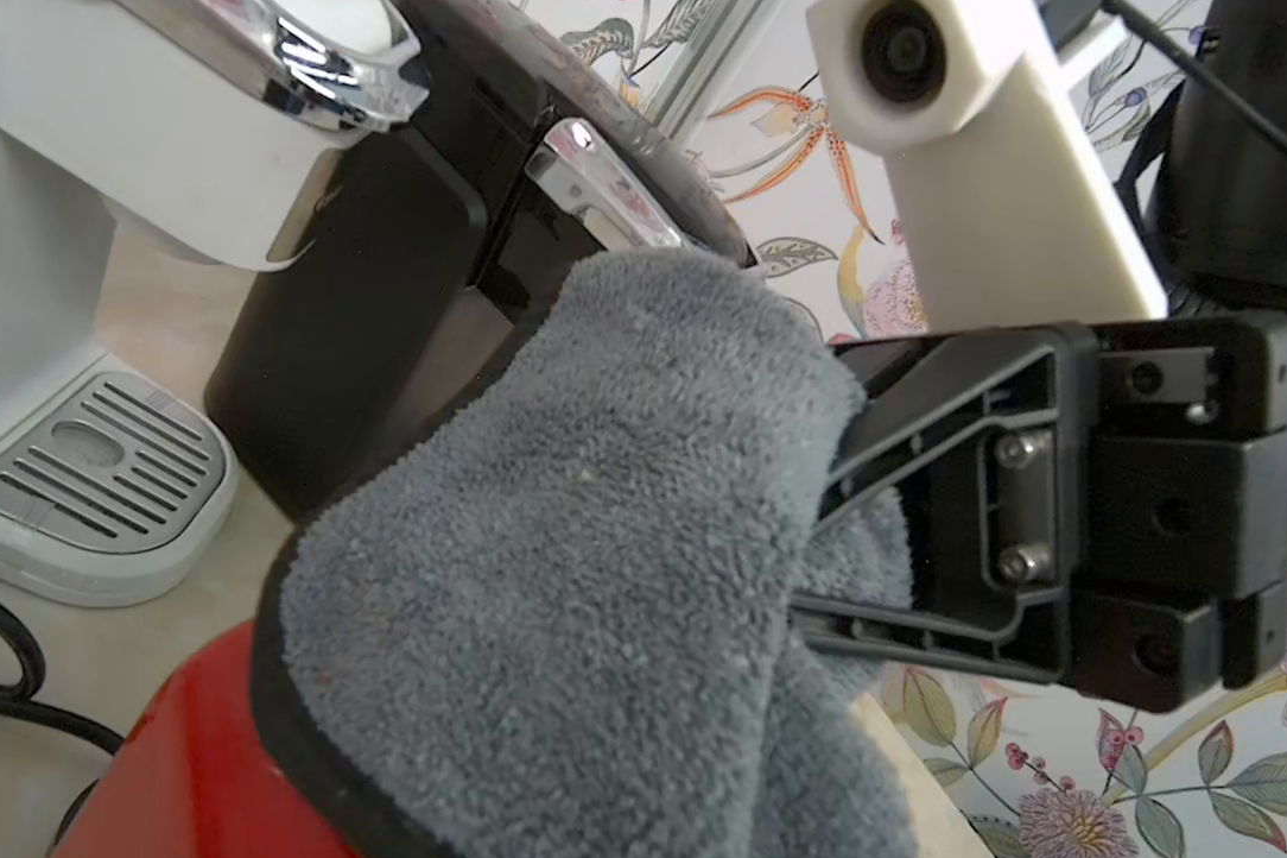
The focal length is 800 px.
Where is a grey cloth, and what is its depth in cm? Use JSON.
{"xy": [549, 662], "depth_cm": 10.4}
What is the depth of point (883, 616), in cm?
13.6
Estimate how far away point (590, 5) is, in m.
0.686
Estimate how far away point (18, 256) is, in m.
0.284
